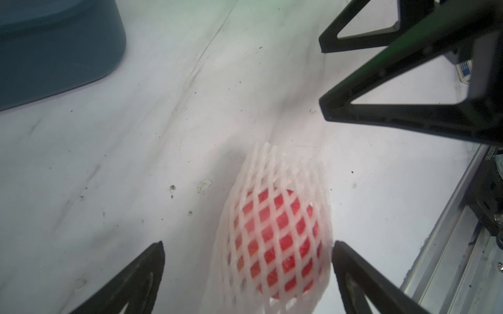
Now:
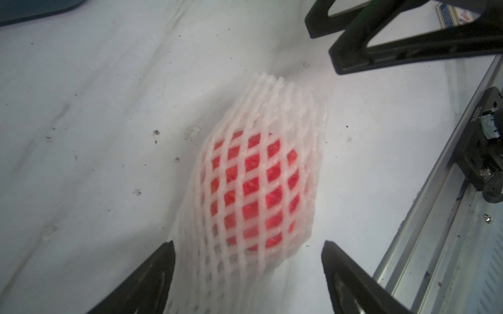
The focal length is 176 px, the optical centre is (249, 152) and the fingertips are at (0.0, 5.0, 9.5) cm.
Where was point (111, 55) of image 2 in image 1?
[136, 115]
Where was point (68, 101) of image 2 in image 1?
[99, 162]
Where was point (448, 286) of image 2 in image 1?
out of view
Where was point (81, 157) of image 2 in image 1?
[107, 214]
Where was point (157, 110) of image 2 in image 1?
[174, 166]
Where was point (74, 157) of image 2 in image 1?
[102, 214]
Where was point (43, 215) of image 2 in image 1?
[75, 269]
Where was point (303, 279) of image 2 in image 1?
out of view
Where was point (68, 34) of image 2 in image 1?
[101, 99]
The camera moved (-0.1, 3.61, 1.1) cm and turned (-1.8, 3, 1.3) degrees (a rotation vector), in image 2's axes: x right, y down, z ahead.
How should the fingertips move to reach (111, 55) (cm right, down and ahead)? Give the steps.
In image 1: (136, 115)
Lens distortion: small
Corrected for the turn = (136, 115) rotated by (1.8, -3, -1.3) degrees = (121, 111)
Shift in y = 111 − 55 = 56 px
Pixels from centre = 111 − 152 = -41 px
Depth = (focal length × move down − pixels from centre × move ahead) ÷ shift = (176 × 3.61 − (-41) × 1.1) ÷ 56 = (635.36 − (-45.1)) ÷ 56 = 680.46 ÷ 56 = 12.2 cm
Right of the camera ≈ -9.6 cm
Down from the camera ≈ -6.4 cm
From the fingertips = (right, down, depth) − fingertips = (-9.6, -6.4, 12.2) − (0.0, 5.0, 9.5) = (-9.6, -11.4, 2.7) cm
Is that point where the fingertips would close? no
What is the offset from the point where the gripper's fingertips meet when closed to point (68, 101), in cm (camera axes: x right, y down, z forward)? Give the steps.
In image 1: (99, 162)
Lens distortion: small
Corrected for the turn = (99, 162) rotated by (1.8, -3, -1.3) degrees = (83, 160)
Shift in y = 160 − 101 = 59 px
Pixels from centre = 160 − 152 = 8 px
Depth = (focal length × move down − pixels from centre × move ahead) ÷ shift = (176 × 3.61 − 8 × 1.1) ÷ 59 = (635.36 − 8.8) ÷ 59 = 626.56 ÷ 59 = 10.6 cm
Right of the camera ≈ -10.9 cm
Down from the camera ≈ -2.9 cm
From the fingertips = (right, down, depth) − fingertips = (-10.9, -2.9, 10.6) − (0.0, 5.0, 9.5) = (-10.9, -7.9, 1.1) cm
Is that point where the fingertips would close? no
